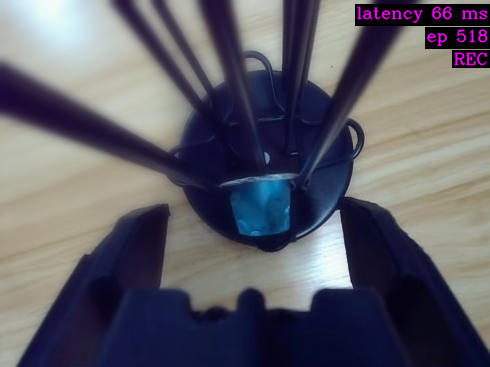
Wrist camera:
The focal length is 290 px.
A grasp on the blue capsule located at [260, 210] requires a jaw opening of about 26 mm.
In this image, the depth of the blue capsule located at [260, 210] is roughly 123 mm.
